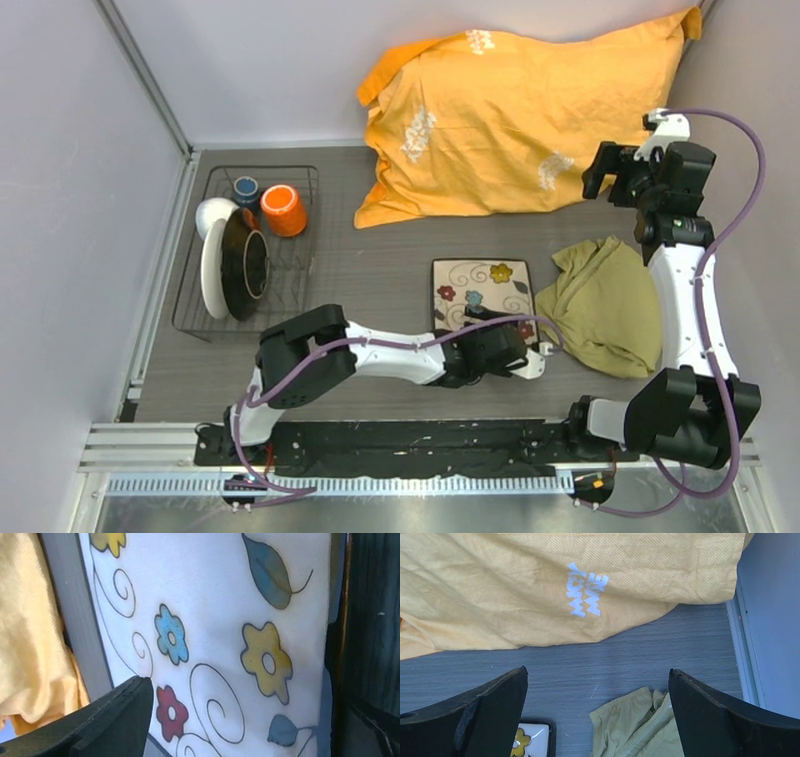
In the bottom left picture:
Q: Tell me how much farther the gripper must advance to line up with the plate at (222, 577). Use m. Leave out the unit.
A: 0.036
